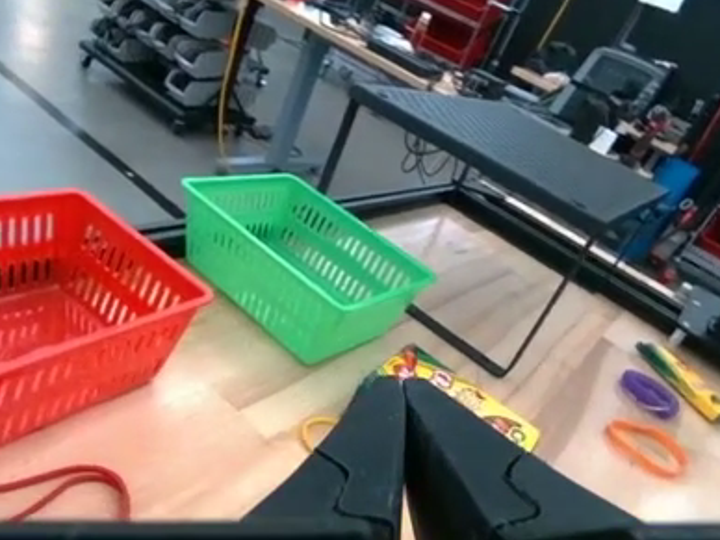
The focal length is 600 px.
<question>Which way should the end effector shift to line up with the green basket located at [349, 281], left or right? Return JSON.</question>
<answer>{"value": "left"}</answer>
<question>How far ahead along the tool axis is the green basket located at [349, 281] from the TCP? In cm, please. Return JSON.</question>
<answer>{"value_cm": 33.3}</answer>
